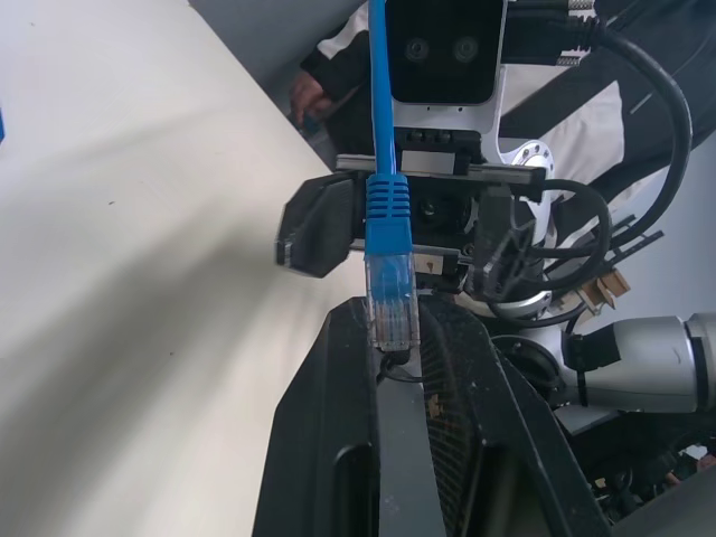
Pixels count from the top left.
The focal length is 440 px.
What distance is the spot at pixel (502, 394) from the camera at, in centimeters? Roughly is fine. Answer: 7 centimeters.
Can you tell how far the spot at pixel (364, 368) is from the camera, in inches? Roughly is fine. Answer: 3 inches.
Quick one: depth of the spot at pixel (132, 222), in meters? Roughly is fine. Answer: 0.25 meters.
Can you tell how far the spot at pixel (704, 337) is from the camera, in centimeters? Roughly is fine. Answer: 30 centimeters.
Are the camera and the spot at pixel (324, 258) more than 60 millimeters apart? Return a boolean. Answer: True
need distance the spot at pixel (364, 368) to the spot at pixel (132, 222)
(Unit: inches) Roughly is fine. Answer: 9 inches.
